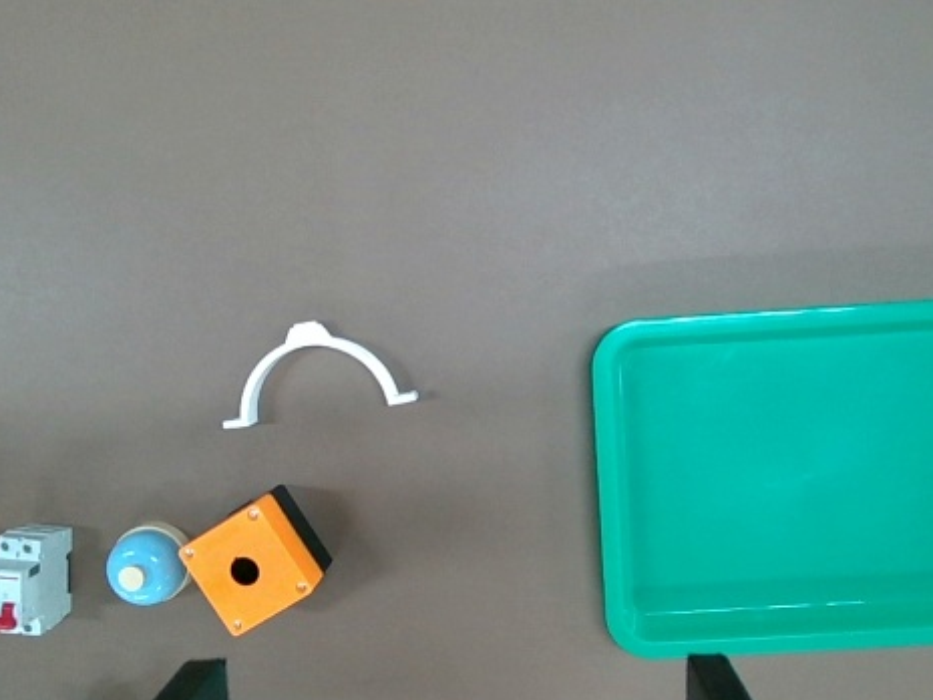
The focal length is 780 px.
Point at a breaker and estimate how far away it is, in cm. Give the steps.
Position in the image: (25, 584)
Edges: (20, 634), (23, 528)
Size in pixels = √((23 - 20)² + (634 - 528)²) = 106 px
True size ≈ 7.9 cm
Depth = focal length × true size / size in pixels = 780 × 7.9 / 106 = 58.1 cm
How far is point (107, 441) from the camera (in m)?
0.62
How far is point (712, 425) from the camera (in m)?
0.61
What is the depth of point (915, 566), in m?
0.61
